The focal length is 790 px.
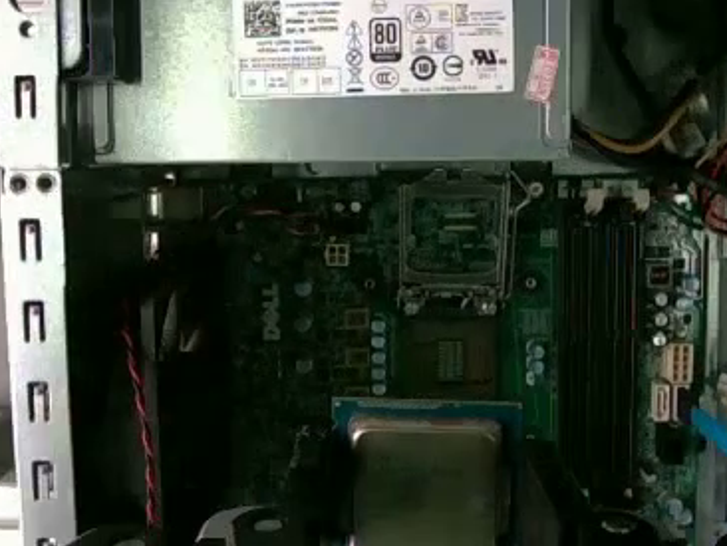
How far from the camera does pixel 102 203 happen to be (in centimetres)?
25.2

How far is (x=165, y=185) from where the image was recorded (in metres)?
0.348

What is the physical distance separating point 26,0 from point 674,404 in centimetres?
31.1

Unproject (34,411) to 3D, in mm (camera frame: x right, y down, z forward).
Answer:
(-89, 38, 220)

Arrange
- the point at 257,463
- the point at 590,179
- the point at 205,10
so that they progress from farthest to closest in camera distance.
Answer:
the point at 257,463, the point at 590,179, the point at 205,10

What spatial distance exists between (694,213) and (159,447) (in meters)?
0.256

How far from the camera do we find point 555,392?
37.2 centimetres

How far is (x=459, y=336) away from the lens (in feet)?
1.211

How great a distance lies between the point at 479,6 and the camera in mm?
212

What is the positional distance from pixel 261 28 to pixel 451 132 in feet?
0.198

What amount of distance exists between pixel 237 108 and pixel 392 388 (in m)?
0.190

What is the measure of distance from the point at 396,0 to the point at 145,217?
0.159 m

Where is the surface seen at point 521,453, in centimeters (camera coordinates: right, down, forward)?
(3.1, 3.5, 15.4)

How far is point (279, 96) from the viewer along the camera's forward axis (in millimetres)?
218

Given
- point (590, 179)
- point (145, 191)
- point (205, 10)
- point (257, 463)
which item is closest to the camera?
point (205, 10)

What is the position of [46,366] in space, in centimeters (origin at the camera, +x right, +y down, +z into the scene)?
(-8.5, 2.5, 21.7)

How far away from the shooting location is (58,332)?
0.216 m

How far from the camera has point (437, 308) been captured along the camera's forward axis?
14.45 inches

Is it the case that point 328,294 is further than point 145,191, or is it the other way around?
point 328,294

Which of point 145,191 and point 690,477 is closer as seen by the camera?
point 145,191

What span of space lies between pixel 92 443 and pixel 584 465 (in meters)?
0.233

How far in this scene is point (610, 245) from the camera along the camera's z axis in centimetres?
35.4

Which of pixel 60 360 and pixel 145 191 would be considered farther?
pixel 145 191
